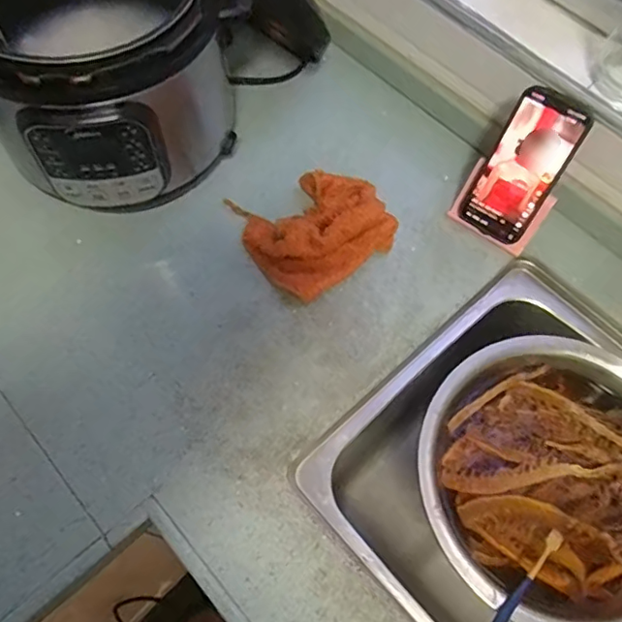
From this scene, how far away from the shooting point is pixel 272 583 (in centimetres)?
50.3

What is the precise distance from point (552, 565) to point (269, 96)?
0.654 meters

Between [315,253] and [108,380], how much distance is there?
25.7 centimetres

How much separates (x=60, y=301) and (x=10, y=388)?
10.7cm

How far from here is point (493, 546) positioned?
0.578 meters

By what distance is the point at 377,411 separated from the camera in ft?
1.971

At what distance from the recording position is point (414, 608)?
51.6 cm

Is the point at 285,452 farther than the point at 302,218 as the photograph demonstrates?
No

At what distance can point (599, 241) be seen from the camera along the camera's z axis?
2.200 feet

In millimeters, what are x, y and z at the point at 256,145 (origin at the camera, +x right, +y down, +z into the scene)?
(-70, -212, 719)

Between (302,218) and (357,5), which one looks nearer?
(302,218)

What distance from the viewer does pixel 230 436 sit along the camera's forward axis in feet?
1.815

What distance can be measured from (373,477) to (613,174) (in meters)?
0.471

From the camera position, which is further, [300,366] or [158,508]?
[300,366]

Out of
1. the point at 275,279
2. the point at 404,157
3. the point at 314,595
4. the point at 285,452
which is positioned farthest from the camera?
the point at 404,157

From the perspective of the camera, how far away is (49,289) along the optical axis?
632mm

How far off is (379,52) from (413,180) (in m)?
0.211

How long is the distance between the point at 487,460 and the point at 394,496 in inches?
6.49

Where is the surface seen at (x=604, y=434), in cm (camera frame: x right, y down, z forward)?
(32.5, 13.7, 62.1)

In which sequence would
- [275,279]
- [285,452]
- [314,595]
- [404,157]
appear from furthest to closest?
[404,157]
[275,279]
[285,452]
[314,595]

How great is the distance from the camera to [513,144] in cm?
61.4

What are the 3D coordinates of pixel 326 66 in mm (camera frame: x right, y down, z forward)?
(22, -335, 767)

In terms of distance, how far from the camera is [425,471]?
1.905ft
